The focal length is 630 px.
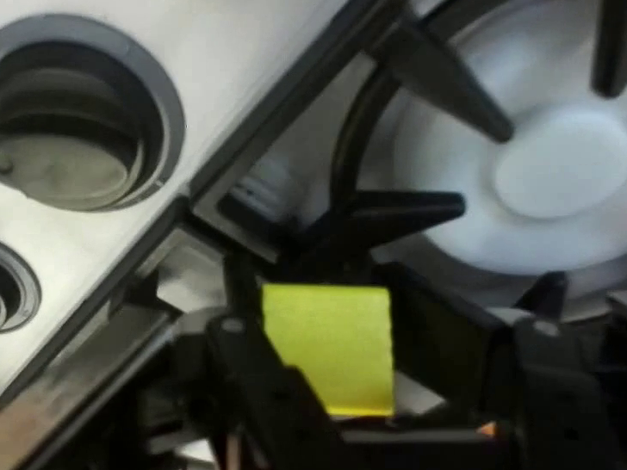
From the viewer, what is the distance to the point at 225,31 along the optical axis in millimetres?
144

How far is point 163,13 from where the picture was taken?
0.140 metres

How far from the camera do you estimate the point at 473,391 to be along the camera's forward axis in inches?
5.35

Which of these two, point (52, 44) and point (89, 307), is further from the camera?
point (89, 307)

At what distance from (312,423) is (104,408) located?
0.034 m

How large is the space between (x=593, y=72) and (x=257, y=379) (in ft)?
0.312

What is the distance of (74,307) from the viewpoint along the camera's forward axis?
0.663ft

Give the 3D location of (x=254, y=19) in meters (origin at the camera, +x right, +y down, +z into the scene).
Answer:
(-0.014, -0.049, 0.142)

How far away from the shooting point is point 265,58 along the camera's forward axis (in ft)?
0.487

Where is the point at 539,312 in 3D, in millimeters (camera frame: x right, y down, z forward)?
(59, 20, 179)

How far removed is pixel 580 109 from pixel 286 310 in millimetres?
78

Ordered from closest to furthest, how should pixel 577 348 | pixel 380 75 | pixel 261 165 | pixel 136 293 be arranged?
pixel 577 348, pixel 380 75, pixel 261 165, pixel 136 293

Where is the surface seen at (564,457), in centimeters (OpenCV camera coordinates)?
(3.1, 2.8, 8.5)

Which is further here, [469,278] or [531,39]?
[469,278]

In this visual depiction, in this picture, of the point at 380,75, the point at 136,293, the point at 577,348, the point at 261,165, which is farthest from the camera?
the point at 136,293

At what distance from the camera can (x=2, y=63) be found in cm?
14.3

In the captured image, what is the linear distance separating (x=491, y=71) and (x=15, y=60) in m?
0.109

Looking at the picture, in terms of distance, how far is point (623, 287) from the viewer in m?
0.181

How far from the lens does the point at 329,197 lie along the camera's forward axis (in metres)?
0.165

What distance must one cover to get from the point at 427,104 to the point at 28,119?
9.2 cm

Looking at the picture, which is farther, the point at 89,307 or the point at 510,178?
the point at 89,307

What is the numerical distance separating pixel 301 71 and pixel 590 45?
60 mm

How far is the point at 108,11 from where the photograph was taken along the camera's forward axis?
139mm
